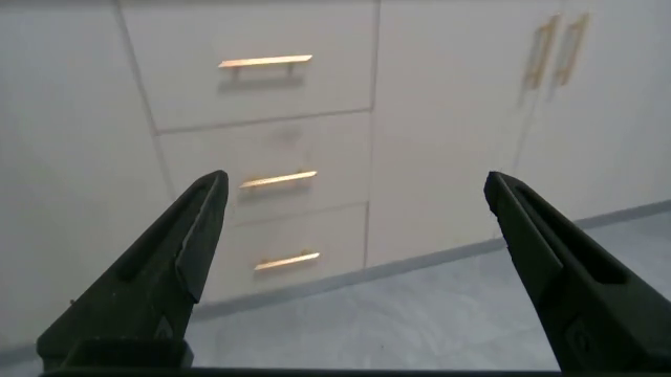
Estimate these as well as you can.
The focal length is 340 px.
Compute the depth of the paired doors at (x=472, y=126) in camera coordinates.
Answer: Approx. 30.7 in
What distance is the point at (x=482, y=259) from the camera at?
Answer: Approx. 39.9 in
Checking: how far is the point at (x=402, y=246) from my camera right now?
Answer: Approx. 36.9 in
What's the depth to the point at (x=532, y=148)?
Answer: Approx. 34.8 in
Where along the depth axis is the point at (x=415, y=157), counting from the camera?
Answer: Approx. 30.6 in
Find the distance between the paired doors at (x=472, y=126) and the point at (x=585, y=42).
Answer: Approx. 12.0 in
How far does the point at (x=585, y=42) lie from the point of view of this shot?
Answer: Approx. 29.6 in
